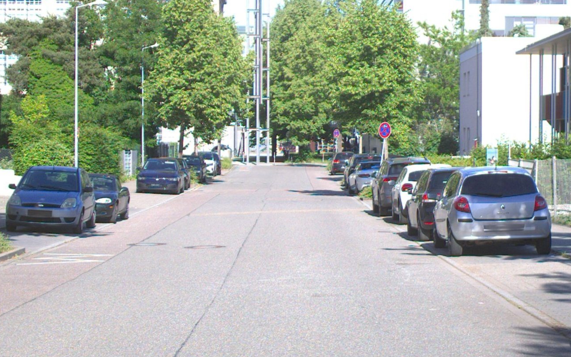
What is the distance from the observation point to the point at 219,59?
7250 cm

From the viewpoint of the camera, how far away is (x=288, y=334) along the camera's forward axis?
46.7 feet

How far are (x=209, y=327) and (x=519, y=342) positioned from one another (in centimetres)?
303

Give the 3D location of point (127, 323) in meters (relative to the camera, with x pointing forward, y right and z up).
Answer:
(15.24, -1.59, -1.45)

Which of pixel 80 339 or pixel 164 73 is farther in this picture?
pixel 164 73

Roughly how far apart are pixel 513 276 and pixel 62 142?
143 ft

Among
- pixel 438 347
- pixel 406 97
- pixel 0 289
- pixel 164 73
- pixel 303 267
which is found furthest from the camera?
pixel 164 73

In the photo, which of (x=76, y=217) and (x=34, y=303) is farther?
(x=76, y=217)

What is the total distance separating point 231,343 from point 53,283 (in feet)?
24.8

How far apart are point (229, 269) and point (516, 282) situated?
4.79 m

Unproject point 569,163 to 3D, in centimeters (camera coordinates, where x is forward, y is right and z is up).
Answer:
(3716, 697, 38)

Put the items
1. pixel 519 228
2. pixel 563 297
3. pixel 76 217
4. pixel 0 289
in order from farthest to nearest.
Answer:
pixel 76 217, pixel 519 228, pixel 0 289, pixel 563 297

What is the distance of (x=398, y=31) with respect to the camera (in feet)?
186

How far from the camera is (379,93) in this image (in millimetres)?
56764

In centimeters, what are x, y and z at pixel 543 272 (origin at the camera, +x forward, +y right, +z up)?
(2112, 361, -131)

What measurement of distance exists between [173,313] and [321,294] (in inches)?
112

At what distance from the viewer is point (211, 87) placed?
234ft

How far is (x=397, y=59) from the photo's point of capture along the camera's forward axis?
57.1 m

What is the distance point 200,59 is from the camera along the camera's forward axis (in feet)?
239

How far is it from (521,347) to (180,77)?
59.7m

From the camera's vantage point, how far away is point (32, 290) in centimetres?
1930

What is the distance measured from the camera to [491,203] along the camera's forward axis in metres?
24.8
